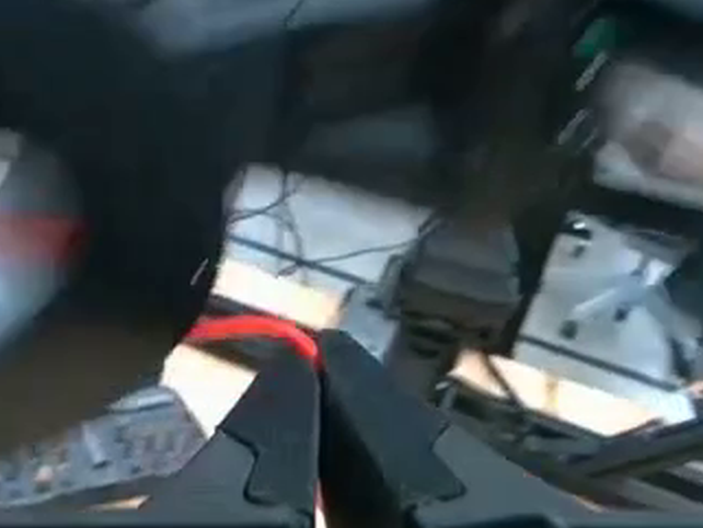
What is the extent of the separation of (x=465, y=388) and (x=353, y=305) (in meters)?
0.132

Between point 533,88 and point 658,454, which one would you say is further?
point 658,454

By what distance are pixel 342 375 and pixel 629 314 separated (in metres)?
3.056

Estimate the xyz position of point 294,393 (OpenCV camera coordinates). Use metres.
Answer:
(-0.007, 0.015, 0.082)

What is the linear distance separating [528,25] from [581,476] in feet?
1.628

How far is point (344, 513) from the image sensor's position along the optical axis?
0.275 ft

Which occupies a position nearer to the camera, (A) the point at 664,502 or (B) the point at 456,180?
(B) the point at 456,180

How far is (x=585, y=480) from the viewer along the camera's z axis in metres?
0.553

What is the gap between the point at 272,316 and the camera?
655 millimetres

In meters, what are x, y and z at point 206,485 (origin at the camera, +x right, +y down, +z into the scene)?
(-0.013, 0.019, 0.060)

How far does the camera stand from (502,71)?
4.80 inches

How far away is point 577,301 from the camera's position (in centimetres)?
292.3

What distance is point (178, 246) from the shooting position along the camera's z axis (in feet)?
0.285

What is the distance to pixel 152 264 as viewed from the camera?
0.086m

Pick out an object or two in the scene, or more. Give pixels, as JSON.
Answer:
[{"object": "thin red wire", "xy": [257, 327]}]

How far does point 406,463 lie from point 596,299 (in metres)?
2.978

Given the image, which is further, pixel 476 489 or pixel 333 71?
pixel 333 71

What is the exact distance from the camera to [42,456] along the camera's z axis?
1.335ft
